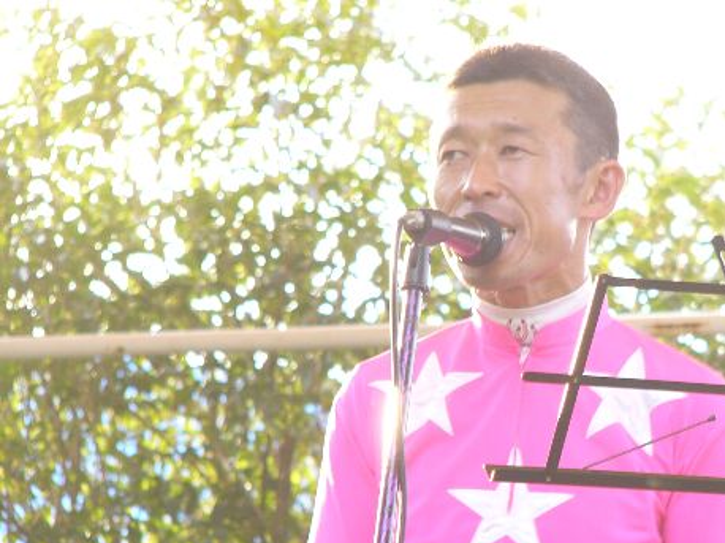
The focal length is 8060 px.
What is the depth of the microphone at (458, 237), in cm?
750.0
